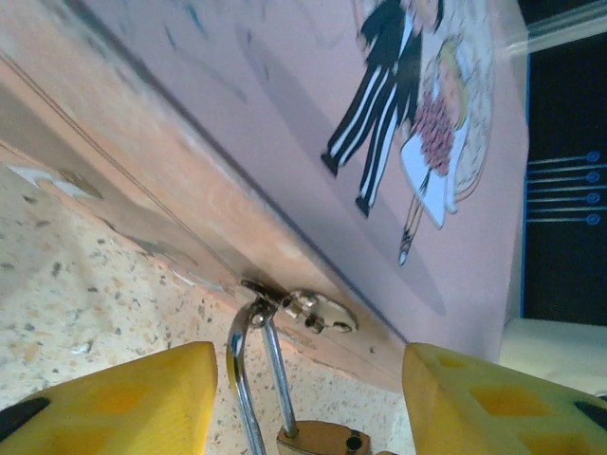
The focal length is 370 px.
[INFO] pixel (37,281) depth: 109 mm
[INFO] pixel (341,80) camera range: 81 mm
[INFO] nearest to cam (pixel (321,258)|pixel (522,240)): Pixel (321,258)
